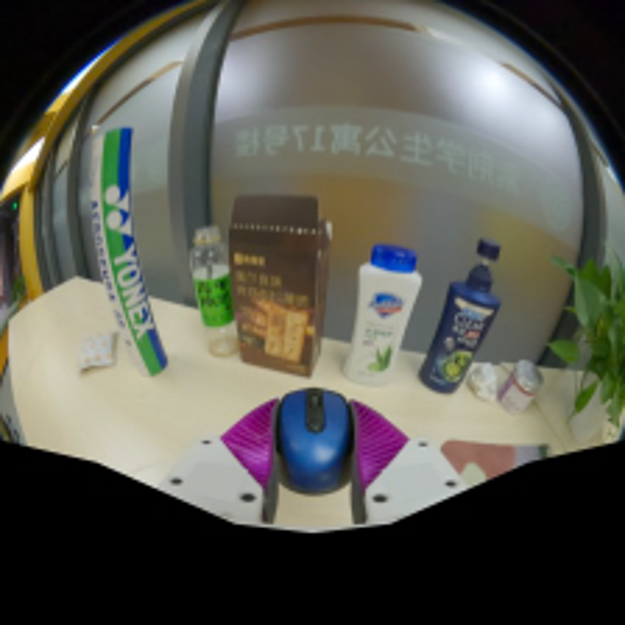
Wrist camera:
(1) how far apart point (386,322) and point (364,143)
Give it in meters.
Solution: About 0.324 m.
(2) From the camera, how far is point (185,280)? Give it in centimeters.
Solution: About 53.2 cm.
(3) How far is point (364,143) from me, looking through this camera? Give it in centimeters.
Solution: About 35.9 cm.
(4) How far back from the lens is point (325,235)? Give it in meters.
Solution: About 0.294 m.
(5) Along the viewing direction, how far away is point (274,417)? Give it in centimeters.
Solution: About 11.3 cm.
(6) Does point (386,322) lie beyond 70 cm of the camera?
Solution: No.
